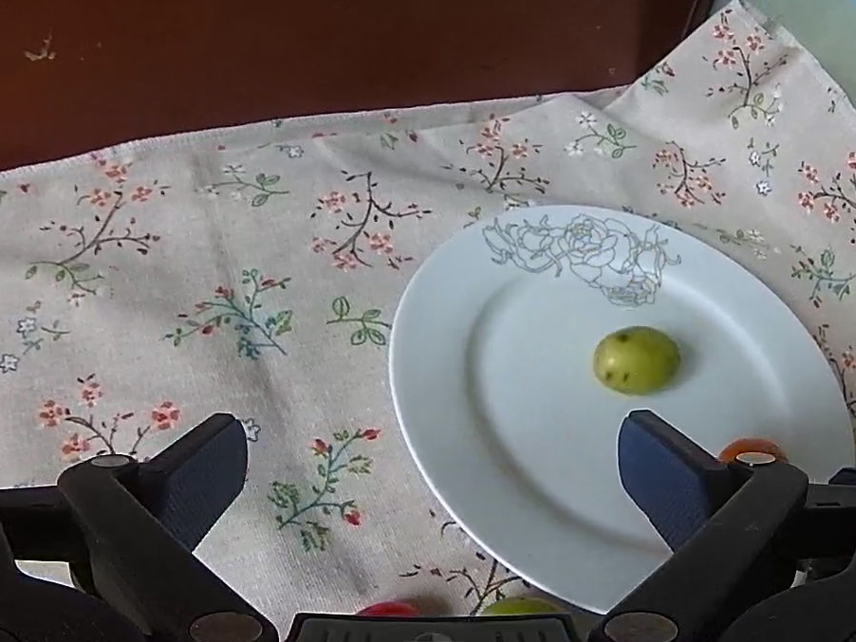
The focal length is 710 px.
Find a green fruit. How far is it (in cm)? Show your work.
Pixel: (631, 361)
Opposite edges: (636, 326), (636, 394)
Size in the image = 394 - 326 = 68 px
Real size ~ 2.8 cm
Distance = focal length * real size / size in the image = 710 * 2.8 / 68 = 29.2 cm
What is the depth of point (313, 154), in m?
0.342
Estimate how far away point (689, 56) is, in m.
0.382
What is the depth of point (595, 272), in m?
0.324
